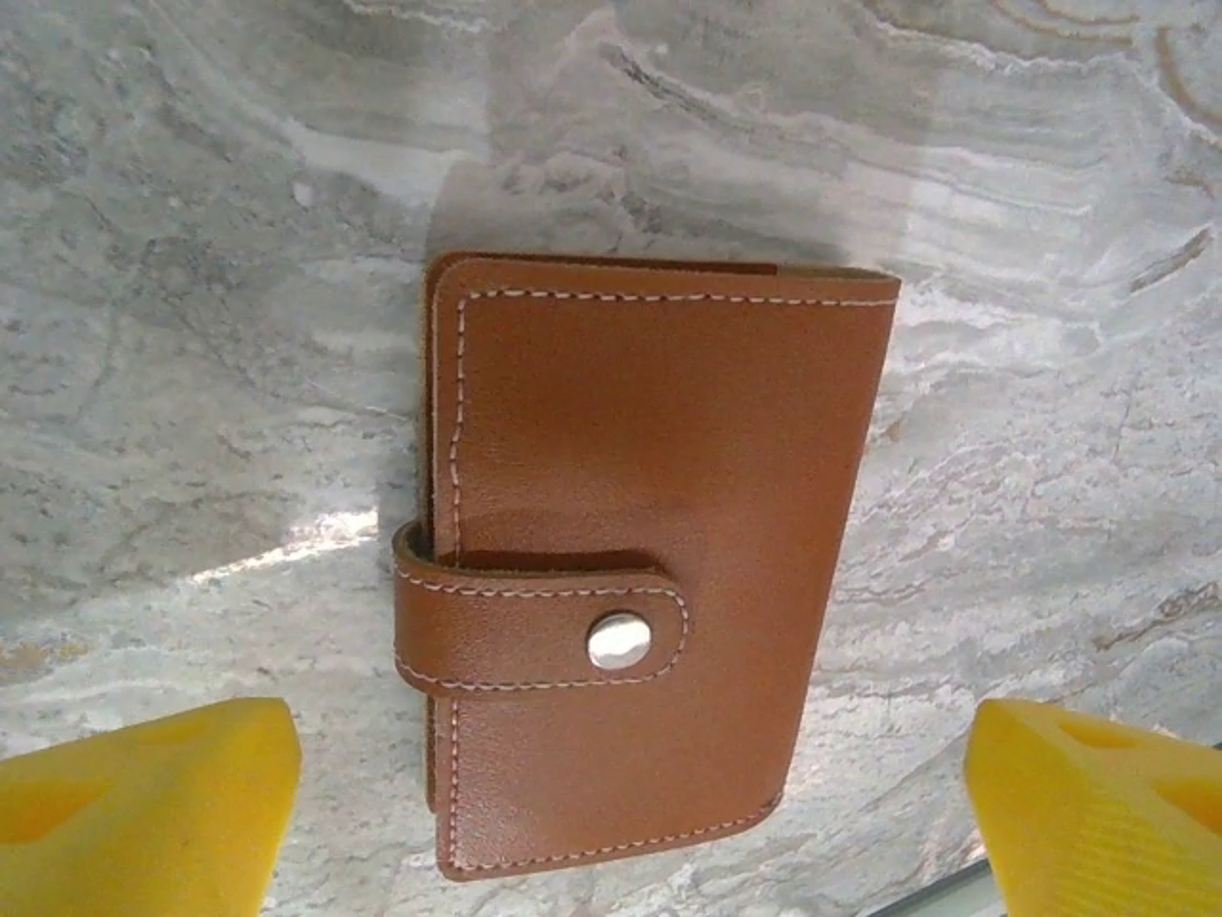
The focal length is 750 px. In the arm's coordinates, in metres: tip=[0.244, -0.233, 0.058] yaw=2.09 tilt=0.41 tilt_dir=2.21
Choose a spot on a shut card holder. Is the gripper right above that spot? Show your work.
Shut card holder: at (659, 478)
Going straight down, the gripper lands at: (574, 646)
Gap right in the image ≈ 0.015 m
Gap up in the image ≈ 0.024 m
Image right, in the arm's axes = (cos(yaw), sin(yaw)) = (cos(2.09), sin(2.09)) = (-0.496, 0.868)
Image up, in the arm's axes = (-sin(yaw), cos(yaw)) = (-0.868, -0.496)
Move = gap right × image right + gap up × image up = 0.015 × (-0.496, 0.868) + 0.024 × (-0.868, -0.496) = (-0.028, 0.001) m
New position = tip + move = (0.244, -0.233) + (-0.028, 0.001) = (0.216, -0.232) m
Length of the move = √((-0.028)² + 0.001²) = 0.028 m
Lined up (within 0.02 m)? 0.028 ≥ 0.02, so no
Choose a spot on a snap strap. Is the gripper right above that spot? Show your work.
Snap strap: at (545, 621)
Going straight down, the gripper lands at: (574, 646)
Gap right in the image ≈ -0.004 m
Gap up in the image ≈ 0.005 m
Image right, in the arm's axes = (cos(yaw), sin(yaw)) = (cos(2.09), sin(2.09)) = (-0.496, 0.868)
Image up, in the arm's axes = (-sin(yaw), cos(yaw)) = (-0.868, -0.496)
Move = gap right × image right + gap up × image up = -0.004 × (-0.496, 0.868) + 0.005 × (-0.868, -0.496) = (-0.002, -0.006) m
New position = tip + move = (0.244, -0.233) + (-0.002, -0.006) = (0.242, -0.239) m
Length of the move = √((-0.002)² + (-0.006)²) = 0.006 m
Lined up (within 0.02 m)? 0.006 < 0.02, so yes
